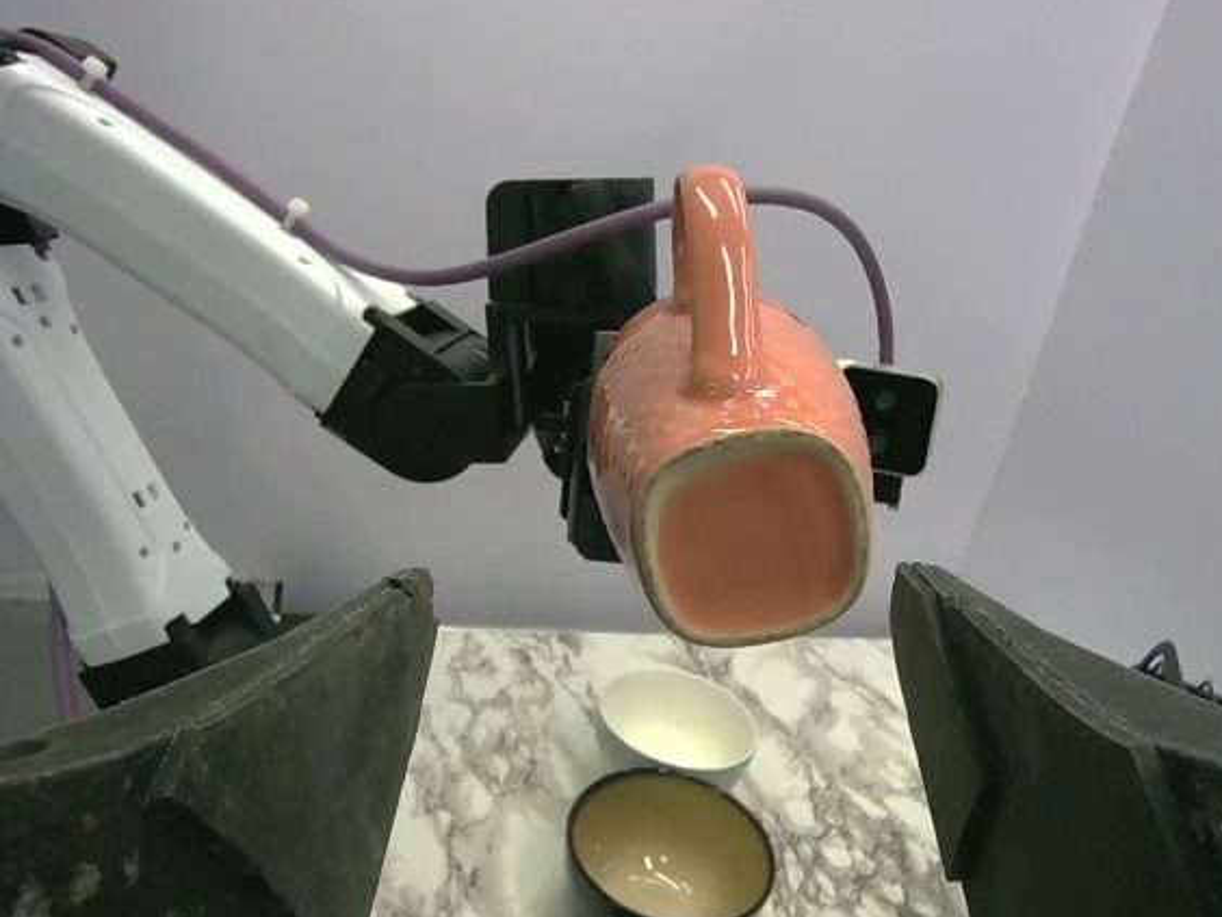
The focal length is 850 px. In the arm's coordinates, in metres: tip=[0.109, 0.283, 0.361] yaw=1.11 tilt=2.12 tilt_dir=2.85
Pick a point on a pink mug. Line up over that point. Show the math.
Pink mug: at (729, 460)
Going straight down, the gripper lands at: (666, 590)
Gap right in the picture ≈ 0.005 m
Gap up in the picture ≈ 0.005 m
Picture right, in the arm's axes = (cos(yaw), sin(yaw)) = (cos(1.11), sin(1.11)) = (0.445, 0.896)
Picture up, in the arm's axes = (-sin(yaw), cos(yaw)) = (-0.896, 0.445)
Move = gap right × picture right + gap up × picture up = 0.005 × (0.445, 0.896) + 0.005 × (-0.896, 0.445) = (-0.002, 0.007) m
New position = tip + move = (0.109, 0.283) + (-0.002, 0.007) = (0.107, 0.290) m
Length of the move = √((-0.002)² + 0.007²) = 0.007 m
Lined up before the move (within 0.02 m)? 0.007 < 0.02, so yes
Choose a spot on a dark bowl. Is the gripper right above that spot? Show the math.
Dark bowl: at (672, 861)
Going straight down, the gripper lands at: (666, 590)
Gap right in the picture ≈ 0.072 m
Gap up in the picture ≈ 0.297 m, after correcting for the viewing angle (in raw pixels, the point is below the landing spot)
Picture right, in the arm's axes = (cos(yaw), sin(yaw)) = (cos(1.11), sin(1.11)) = (0.445, 0.896)
Picture up, in the arm's axes = (-sin(yaw), cos(yaw)) = (-0.896, 0.445)
Move = gap right × picture right + gap up × picture up = 0.072 × (0.445, 0.896) + 0.297 × (-0.896, 0.445) = (-0.234, 0.197) m
New position = tip + move = (0.109, 0.283) + (-0.234, 0.197) = (-0.125, 0.480) m
Length of the move = √((-0.234)² + 0.197²) = 0.306 m
Lined up (within 0.02 m)? 0.306 ≥ 0.02, so no
